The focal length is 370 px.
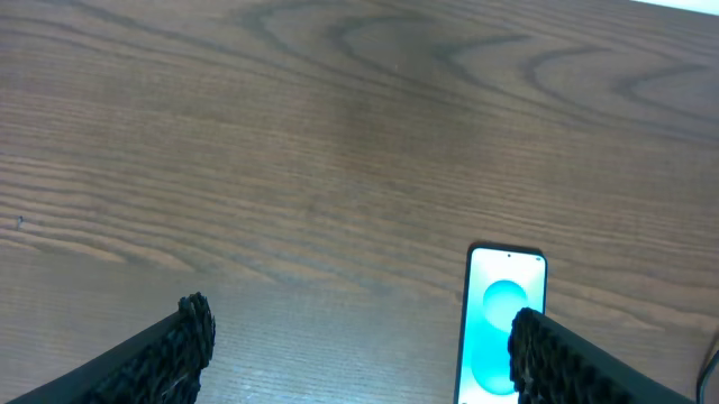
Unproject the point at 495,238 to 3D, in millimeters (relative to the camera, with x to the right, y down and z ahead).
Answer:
(130, 35, 355)

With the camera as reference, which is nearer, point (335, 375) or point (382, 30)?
point (335, 375)

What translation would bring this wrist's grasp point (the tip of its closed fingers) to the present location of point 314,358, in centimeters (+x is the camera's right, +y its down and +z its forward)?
(-4.2, 10.7, 23.2)

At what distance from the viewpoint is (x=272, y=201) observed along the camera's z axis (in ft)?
1.131

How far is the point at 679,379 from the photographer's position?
34.8 centimetres

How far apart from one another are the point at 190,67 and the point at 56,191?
0.168 m

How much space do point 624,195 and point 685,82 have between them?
0.153 m

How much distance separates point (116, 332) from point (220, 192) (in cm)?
15.2

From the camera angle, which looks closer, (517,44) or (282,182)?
(282,182)

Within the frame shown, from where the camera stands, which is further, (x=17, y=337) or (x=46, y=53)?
(x=46, y=53)

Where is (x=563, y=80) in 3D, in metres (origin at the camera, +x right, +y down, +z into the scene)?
(0.214, -0.130, 0.385)

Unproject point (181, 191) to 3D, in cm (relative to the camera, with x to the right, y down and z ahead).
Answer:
(-16.9, -1.0, 34.0)

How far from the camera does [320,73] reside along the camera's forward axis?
1.204 ft

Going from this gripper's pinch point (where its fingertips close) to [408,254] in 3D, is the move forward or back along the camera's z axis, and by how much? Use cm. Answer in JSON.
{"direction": "forward", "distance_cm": 25.2}

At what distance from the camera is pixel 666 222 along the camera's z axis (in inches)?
14.57

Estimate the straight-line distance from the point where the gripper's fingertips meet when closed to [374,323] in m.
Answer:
0.253

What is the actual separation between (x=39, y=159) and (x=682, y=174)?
637 millimetres

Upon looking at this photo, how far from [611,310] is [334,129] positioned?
32.4 centimetres

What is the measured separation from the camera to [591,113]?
0.382 metres

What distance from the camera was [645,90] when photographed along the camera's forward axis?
1.281ft

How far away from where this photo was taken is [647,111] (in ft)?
1.269

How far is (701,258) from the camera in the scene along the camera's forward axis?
1.204 ft

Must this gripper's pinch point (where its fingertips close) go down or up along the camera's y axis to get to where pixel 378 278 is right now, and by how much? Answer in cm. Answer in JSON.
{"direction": "down", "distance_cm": 3.8}

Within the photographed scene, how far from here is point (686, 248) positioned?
36.7 cm

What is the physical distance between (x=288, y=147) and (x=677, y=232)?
404 mm
